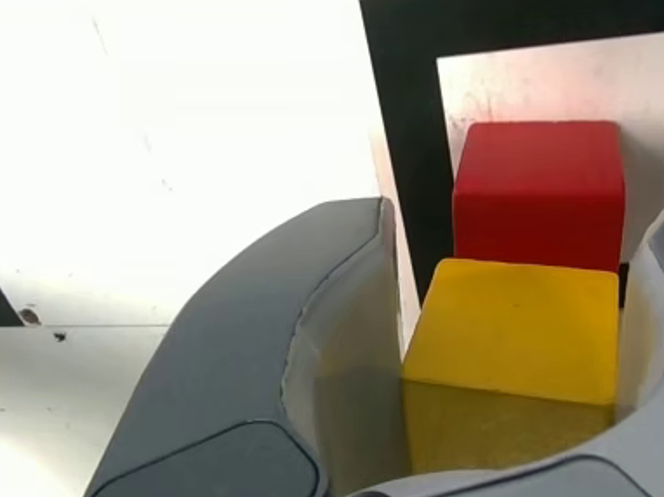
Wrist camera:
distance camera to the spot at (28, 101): 23 cm
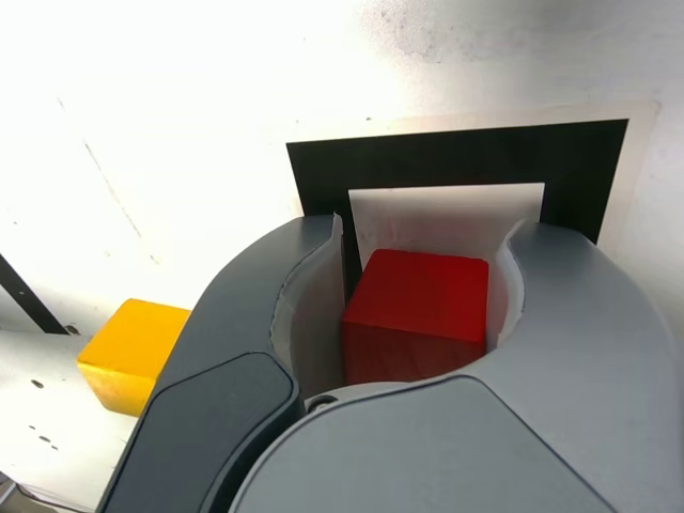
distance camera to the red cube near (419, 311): 12 cm
